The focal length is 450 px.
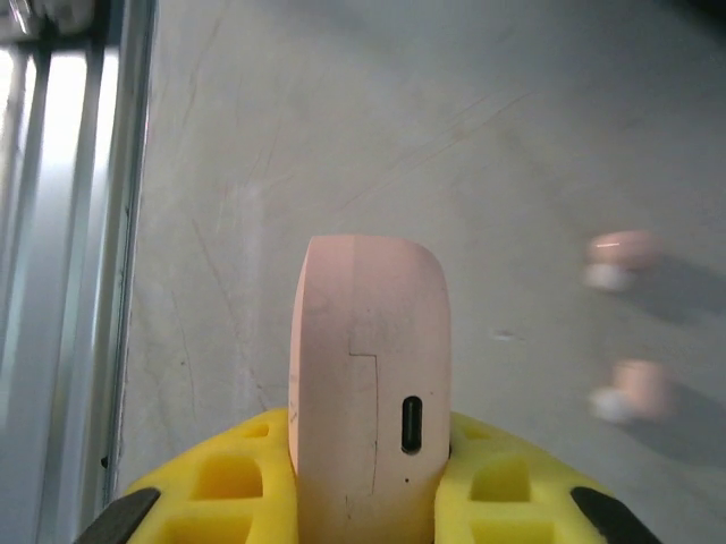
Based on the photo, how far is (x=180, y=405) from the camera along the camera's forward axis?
7.47 inches

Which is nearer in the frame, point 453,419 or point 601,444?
point 453,419

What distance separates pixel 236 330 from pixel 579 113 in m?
0.176

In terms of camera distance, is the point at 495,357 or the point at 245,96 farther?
the point at 245,96

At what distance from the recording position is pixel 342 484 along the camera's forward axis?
0.215 feet

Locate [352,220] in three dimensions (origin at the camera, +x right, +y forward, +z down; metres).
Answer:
(-0.002, 0.196, -0.023)

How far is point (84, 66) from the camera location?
0.231 meters

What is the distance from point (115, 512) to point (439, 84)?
0.200 metres

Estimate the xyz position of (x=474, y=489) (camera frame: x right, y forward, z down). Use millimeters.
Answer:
(17, 66, 32)

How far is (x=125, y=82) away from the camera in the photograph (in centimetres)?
22.6

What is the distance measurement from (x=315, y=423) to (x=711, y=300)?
0.179m

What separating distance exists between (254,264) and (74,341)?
89 millimetres

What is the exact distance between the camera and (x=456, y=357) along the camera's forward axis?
0.180 meters

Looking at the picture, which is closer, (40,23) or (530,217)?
(530,217)

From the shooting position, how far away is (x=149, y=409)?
0.627 ft

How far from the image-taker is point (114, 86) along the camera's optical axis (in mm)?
226

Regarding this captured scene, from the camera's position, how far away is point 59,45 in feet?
0.770
